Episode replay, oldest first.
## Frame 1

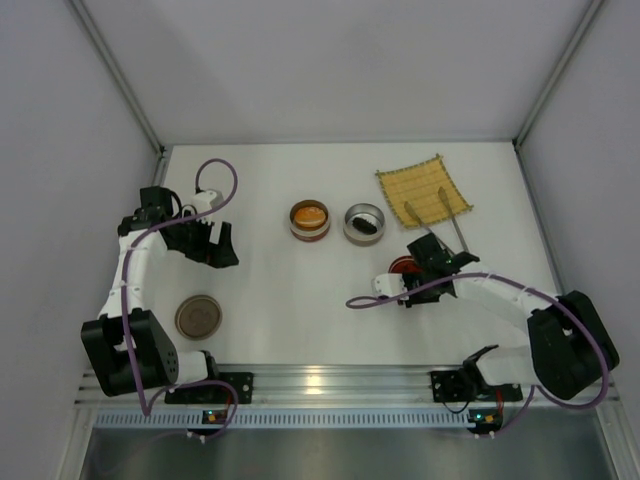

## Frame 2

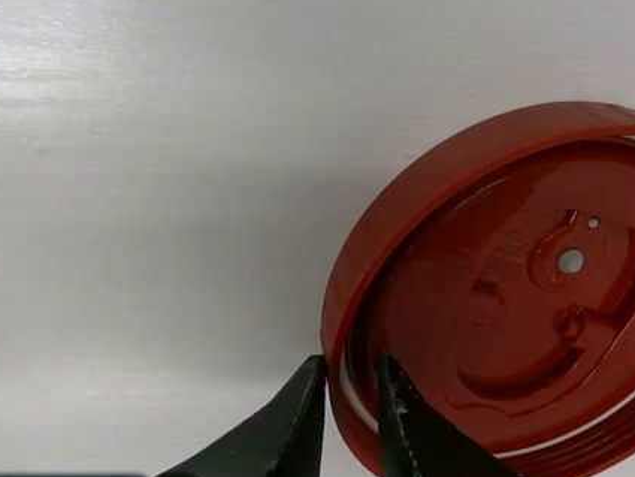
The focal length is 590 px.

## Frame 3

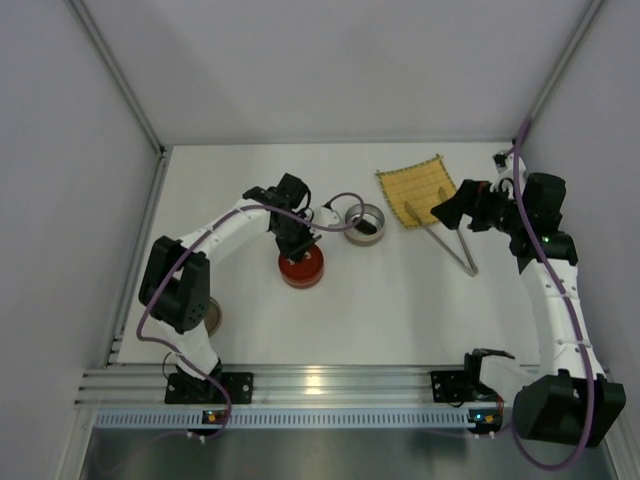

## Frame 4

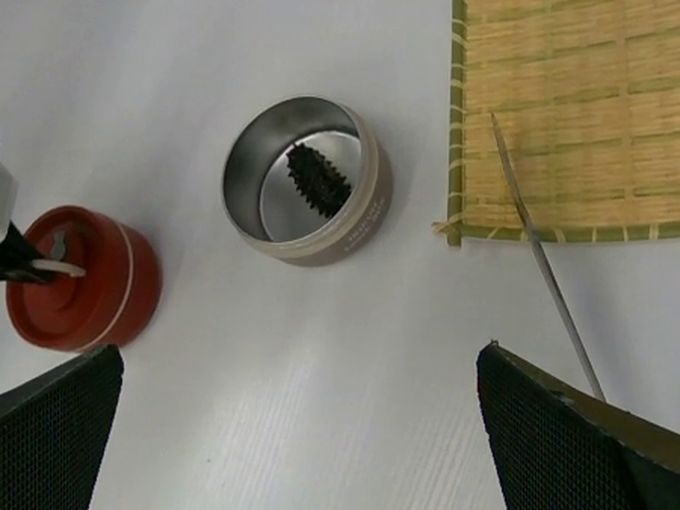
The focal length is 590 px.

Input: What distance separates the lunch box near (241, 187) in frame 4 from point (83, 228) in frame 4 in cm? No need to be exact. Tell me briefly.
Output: It's about 13 cm.
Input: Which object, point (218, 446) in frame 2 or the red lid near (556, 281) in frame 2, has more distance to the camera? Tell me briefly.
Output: Farther: the red lid near (556, 281) in frame 2
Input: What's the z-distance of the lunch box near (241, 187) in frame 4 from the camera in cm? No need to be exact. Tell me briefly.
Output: Around 44 cm.
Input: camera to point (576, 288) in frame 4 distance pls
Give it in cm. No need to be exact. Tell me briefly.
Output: The camera is 36 cm from point (576, 288) in frame 4.
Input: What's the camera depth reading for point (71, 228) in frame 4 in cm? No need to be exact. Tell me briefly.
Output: It's roughly 46 cm from the lens.
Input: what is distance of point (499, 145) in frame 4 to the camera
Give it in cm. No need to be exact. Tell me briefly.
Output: Around 39 cm.
